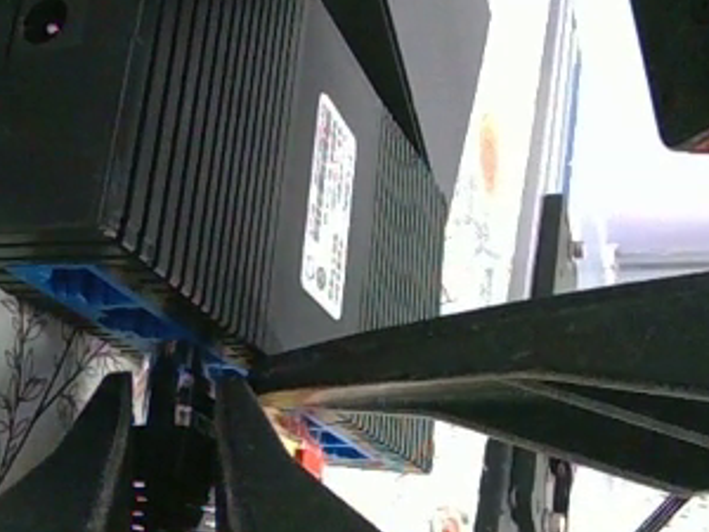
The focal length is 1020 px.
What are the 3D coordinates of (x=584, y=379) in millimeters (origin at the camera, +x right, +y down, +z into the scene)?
(26, 13, 126)

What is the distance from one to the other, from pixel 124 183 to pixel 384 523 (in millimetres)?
194

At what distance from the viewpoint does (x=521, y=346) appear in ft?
0.425

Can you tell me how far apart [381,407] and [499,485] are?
293 millimetres

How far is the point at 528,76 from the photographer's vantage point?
1.789ft

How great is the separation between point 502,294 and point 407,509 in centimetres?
17.2

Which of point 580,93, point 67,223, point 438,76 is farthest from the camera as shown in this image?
point 580,93

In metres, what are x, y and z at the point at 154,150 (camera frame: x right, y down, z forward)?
(-0.024, -0.014, 0.118)

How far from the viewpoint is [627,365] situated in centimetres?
12.3

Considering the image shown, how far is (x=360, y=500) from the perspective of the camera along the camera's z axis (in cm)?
26.5

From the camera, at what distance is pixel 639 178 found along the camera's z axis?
2.759 feet

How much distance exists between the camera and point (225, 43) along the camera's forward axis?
0.453ft

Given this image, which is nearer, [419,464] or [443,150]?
[419,464]

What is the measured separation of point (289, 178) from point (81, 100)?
0.050 meters

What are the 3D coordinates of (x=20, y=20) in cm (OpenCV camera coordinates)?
(-4.1, -3.0, 12.1)

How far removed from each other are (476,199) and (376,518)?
17.2cm

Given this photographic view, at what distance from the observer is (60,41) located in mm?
118

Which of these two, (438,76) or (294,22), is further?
(438,76)

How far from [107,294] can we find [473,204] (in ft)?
0.974

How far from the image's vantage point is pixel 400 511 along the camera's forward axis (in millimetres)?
299

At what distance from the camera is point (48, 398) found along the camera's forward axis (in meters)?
0.141

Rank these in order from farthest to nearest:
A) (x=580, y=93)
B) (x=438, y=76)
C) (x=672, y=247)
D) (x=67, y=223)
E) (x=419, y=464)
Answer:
(x=672, y=247), (x=580, y=93), (x=438, y=76), (x=419, y=464), (x=67, y=223)

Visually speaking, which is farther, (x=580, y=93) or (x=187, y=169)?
(x=580, y=93)
